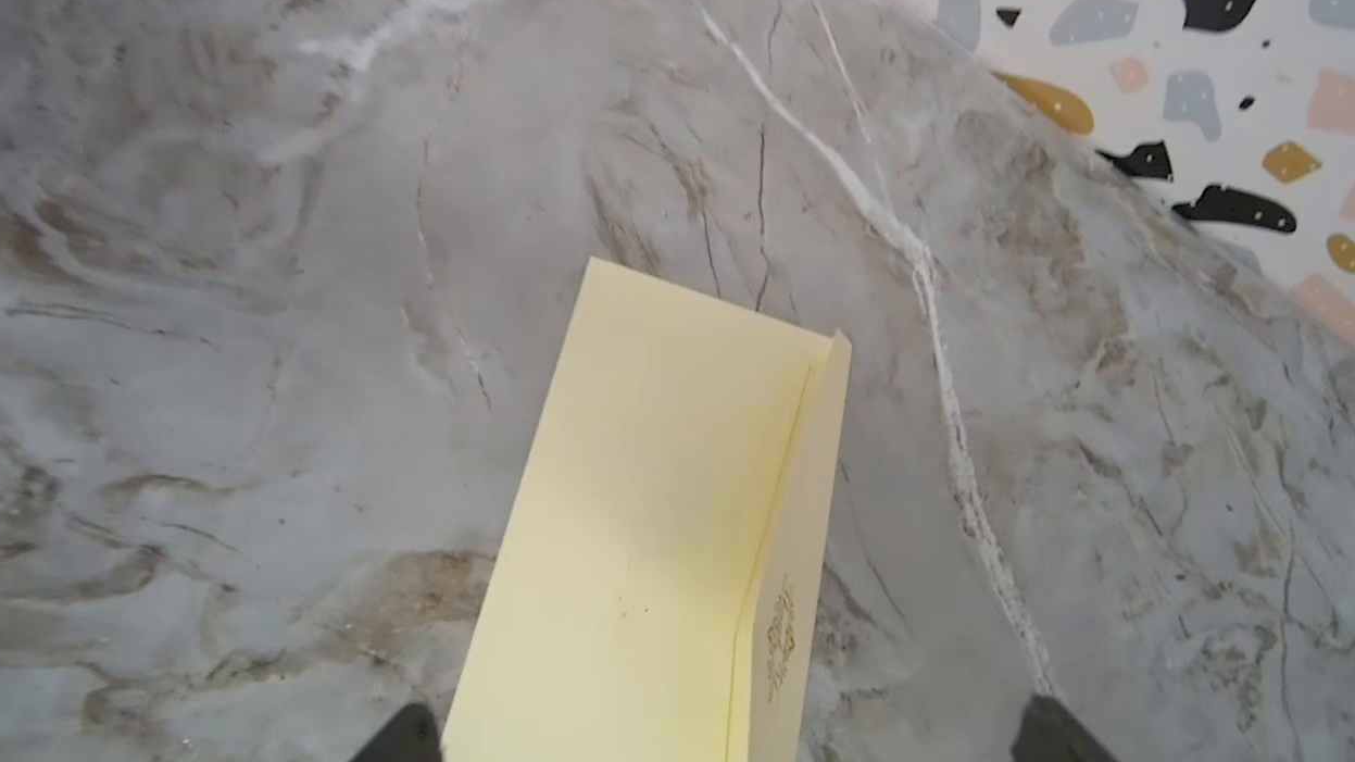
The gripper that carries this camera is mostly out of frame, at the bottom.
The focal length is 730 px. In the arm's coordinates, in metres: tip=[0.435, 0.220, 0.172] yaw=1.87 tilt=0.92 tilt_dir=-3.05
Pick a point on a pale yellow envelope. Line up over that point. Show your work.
Pale yellow envelope: at (630, 634)
Going straight down, the gripper lands at: (596, 704)
Error right in the image ≈ 0.010 m
Error up in the image ≈ 0.019 m
Image right, in the arm's axes = (cos(yaw), sin(yaw)) = (cos(1.87), sin(1.87)) = (-0.295, 0.956)
Image up, in the arm's axes = (-sin(yaw), cos(yaw)) = (-0.956, -0.295)
Move = error right × image right + error up × image up = 0.010 × (-0.295, 0.956) + 0.019 × (-0.956, -0.295) = (-0.021, 0.004) m
Target = tip + move = (0.435, 0.220) + (-0.021, 0.004) = (0.414, 0.224) m
Length of the move = √((-0.021)² + 0.004²) = 0.021 m
Already lined up (within 0.02 m)? 0.021 ≥ 0.02, so no
